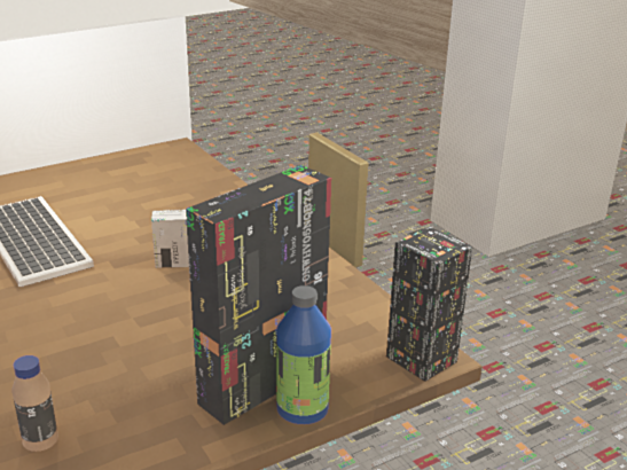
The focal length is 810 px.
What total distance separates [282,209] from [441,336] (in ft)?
1.007

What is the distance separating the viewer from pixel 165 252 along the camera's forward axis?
4.508 ft

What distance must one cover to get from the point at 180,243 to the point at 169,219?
0.049 metres

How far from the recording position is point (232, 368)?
1.012 meters

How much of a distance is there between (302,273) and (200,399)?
0.713 feet

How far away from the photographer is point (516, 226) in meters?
2.795

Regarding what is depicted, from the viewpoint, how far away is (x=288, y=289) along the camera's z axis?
3.401 feet

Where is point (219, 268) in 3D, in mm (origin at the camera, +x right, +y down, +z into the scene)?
(-109, 39, 932)

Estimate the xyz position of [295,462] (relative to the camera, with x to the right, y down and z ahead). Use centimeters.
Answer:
(-4.4, 53.7, 190.6)

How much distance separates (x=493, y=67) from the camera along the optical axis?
2.553 meters

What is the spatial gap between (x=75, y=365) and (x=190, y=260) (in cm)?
30.6

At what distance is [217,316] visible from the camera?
96.4 cm

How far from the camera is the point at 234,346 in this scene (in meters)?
1.000

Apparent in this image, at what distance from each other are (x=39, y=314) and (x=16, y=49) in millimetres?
655

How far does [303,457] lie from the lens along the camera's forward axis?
192.0 centimetres

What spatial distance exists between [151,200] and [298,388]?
2.380ft

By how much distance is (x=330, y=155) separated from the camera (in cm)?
265.5

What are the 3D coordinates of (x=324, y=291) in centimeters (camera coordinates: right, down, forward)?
(1.5, 7.7, 109.5)
